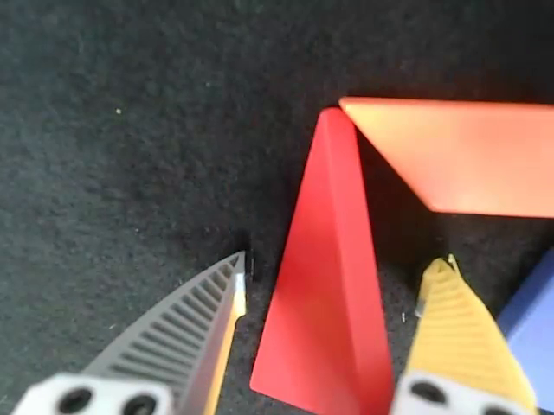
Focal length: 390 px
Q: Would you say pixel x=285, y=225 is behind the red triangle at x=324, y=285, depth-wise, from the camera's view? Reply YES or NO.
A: YES
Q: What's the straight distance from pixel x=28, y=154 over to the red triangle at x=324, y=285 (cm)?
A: Close to 11.2 cm.
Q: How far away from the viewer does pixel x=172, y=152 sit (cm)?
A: 13.6 cm, roughly.
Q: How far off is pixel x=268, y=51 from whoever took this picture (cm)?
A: About 12.0 cm from the camera.
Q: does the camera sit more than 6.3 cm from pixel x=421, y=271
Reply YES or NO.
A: YES
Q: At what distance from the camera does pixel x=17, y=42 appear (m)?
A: It's roughly 0.124 m from the lens.
